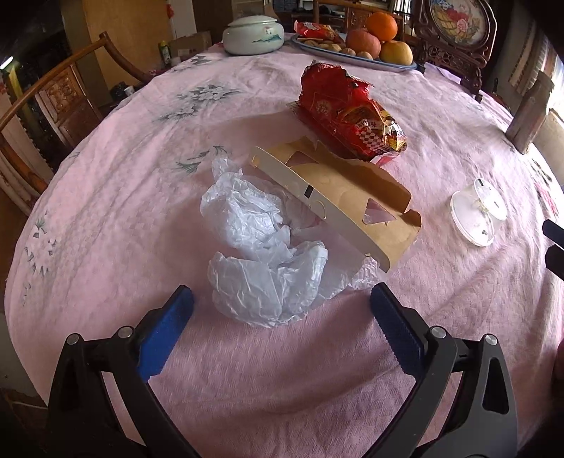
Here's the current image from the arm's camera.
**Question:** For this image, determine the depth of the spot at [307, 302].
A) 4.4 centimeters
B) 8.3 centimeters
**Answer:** B

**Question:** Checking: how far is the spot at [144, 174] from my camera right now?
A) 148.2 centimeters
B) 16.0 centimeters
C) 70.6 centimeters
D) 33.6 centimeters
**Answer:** B

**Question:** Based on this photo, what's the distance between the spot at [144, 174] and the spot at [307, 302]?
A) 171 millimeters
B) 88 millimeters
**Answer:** A

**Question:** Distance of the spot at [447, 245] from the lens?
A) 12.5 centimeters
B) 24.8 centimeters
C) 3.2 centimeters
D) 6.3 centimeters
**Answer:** A

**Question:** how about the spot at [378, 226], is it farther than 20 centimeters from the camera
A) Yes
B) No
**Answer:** B

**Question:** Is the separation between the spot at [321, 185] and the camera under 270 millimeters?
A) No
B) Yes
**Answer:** B

